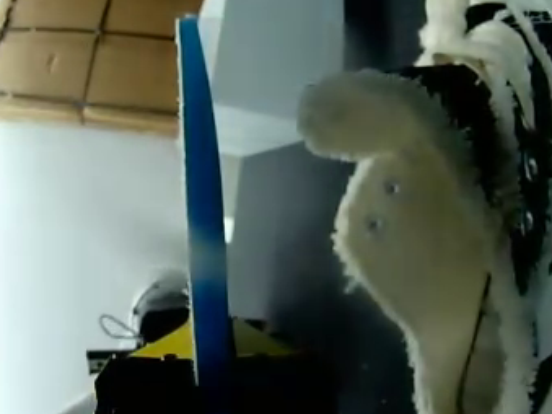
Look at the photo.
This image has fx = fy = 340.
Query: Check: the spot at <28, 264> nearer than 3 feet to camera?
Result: No.
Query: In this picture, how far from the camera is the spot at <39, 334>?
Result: Roughly 4.1 feet.
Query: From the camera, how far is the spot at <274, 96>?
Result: Roughly 1.1 feet.
